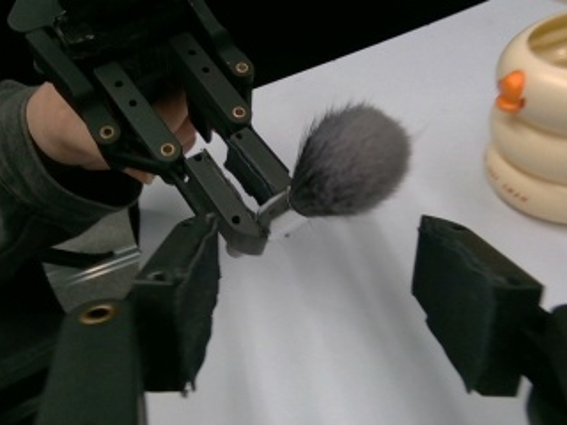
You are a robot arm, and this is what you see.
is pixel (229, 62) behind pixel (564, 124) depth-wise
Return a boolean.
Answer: false
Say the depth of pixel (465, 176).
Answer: 11.5 in
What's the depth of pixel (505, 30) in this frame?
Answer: 16.6 in
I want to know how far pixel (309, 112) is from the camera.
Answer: 16.0 in
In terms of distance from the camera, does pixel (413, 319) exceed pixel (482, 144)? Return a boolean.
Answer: false
